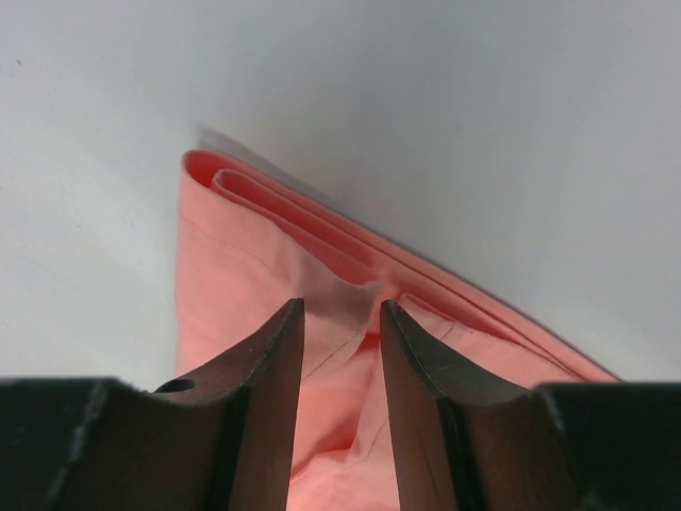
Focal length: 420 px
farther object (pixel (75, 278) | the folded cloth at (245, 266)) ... pixel (75, 278)
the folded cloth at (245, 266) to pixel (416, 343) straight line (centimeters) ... 9.3
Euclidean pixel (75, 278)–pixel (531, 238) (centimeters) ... 29.0
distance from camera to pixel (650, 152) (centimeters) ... 11.3
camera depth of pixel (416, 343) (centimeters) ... 9.9
